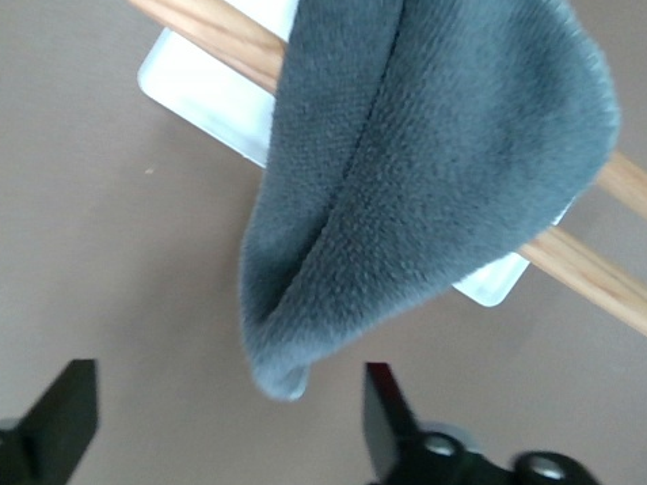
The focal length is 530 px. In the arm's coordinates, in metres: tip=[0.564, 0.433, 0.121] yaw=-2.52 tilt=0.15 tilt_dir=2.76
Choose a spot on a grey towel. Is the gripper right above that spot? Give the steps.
Grey towel: at (425, 132)
Spot straight below the gripper: (228, 241)
Error right in the image ~ 0.046 m
Error up in the image ~ 0.079 m
Image right, in the arm's axes = (cos(yaw), sin(yaw)) = (cos(-2.52), sin(-2.52)) = (-0.813, -0.582)
Image up, in the arm's axes = (-sin(yaw), cos(yaw)) = (0.582, -0.813)
Move = error right * image right + error up * image up = 0.046 * (-0.813, -0.582) + 0.079 * (0.582, -0.813) = (0.009, -0.091) m
New position = tip + move = (0.564, 0.433) + (0.009, -0.091) = (0.573, 0.342) m
Length of the move = sqrt(0.009**2 + (-0.091)**2) = 0.091 m
Lined up (within 0.02 m)? 0.091 >= 0.02, so no
